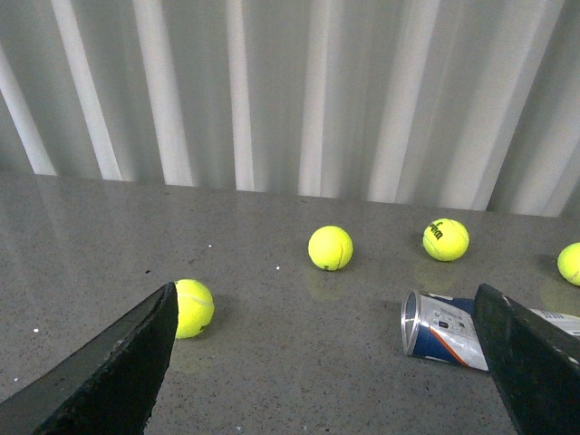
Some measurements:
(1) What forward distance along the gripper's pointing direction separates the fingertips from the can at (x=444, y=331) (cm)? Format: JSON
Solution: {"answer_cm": 20.7}
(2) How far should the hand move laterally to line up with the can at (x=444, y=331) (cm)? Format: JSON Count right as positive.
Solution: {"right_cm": 16.2}
